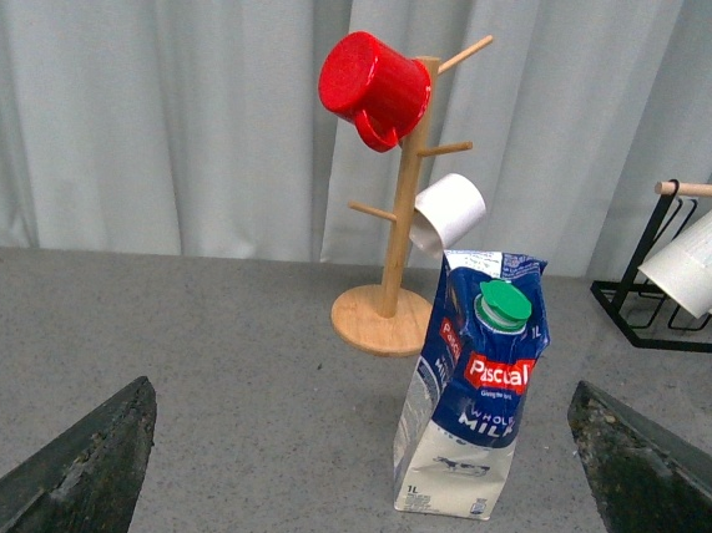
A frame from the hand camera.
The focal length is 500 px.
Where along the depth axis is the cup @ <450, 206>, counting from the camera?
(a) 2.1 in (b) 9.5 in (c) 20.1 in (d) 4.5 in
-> c
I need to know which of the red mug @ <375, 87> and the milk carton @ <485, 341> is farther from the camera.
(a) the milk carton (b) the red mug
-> b
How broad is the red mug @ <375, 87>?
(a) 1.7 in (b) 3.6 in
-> b
